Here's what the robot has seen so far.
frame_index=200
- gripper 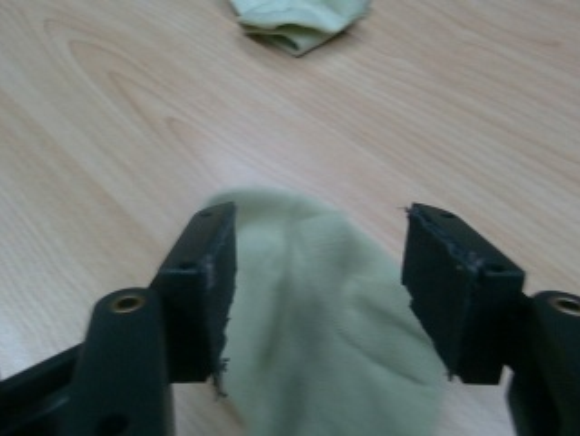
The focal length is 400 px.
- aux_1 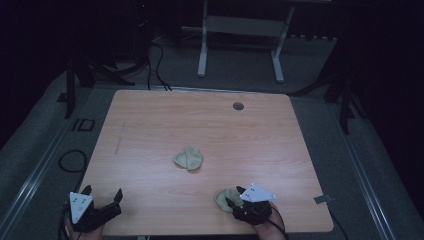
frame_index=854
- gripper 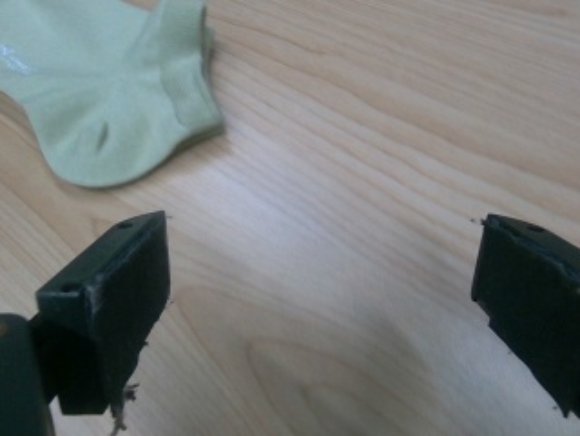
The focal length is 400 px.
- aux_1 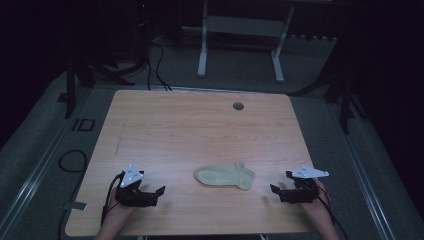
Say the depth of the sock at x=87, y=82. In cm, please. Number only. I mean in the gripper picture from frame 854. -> 17
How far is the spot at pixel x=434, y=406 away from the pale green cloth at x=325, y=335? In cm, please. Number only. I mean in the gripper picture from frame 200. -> 4
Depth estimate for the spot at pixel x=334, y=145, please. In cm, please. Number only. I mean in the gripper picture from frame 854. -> 16
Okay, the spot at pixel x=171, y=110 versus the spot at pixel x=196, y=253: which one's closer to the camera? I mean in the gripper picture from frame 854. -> spot at pixel x=196, y=253
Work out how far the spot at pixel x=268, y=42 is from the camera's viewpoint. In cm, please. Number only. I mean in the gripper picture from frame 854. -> 20
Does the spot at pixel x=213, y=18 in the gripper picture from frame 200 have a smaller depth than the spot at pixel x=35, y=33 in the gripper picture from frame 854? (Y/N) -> N
